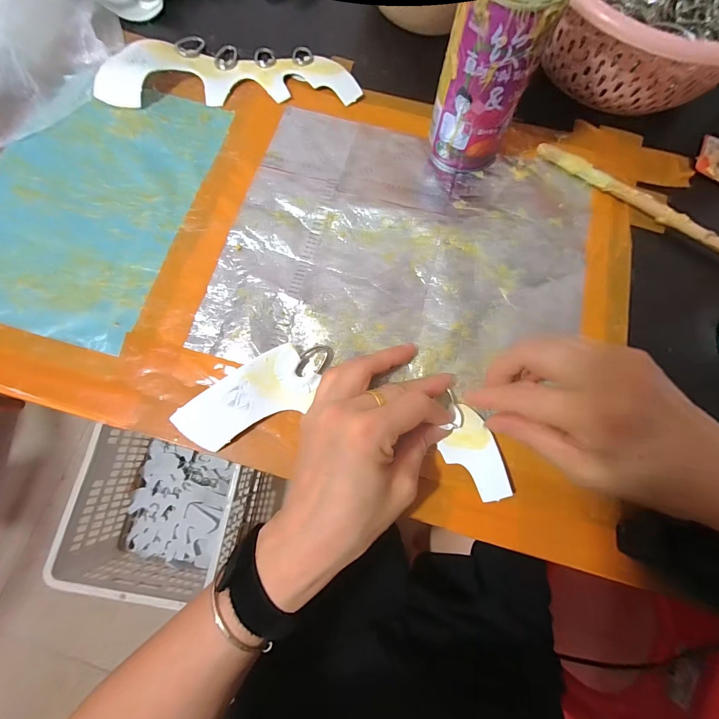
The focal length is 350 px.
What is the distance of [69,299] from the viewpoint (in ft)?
0.879

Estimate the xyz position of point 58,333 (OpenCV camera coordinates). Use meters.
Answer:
(-0.221, -0.019, 0.259)

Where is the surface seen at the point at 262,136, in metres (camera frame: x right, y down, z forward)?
(-0.085, -0.198, 0.311)

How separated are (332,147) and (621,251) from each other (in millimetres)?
263

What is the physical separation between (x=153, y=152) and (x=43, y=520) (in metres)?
1.050

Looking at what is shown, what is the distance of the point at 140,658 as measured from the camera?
212 mm

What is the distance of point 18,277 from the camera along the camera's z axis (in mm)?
272

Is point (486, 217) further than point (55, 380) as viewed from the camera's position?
Yes

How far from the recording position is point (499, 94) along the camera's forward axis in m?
0.245

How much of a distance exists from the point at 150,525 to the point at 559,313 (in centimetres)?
94.3

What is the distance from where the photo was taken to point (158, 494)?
2.676 feet

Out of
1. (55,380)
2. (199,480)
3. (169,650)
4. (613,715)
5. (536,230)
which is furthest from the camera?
(199,480)

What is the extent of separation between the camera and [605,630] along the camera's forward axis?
85.5 centimetres

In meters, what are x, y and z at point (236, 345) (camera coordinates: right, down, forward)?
(-0.090, -0.010, 0.259)

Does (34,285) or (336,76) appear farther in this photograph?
(336,76)

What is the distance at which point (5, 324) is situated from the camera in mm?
259

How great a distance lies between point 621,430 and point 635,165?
0.284m

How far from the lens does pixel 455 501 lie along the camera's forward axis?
0.799ft

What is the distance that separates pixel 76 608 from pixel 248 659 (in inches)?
42.50

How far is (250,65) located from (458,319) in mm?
309

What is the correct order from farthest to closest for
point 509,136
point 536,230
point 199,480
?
point 199,480 → point 509,136 → point 536,230

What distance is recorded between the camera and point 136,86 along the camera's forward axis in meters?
0.303

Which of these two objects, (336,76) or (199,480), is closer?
(336,76)
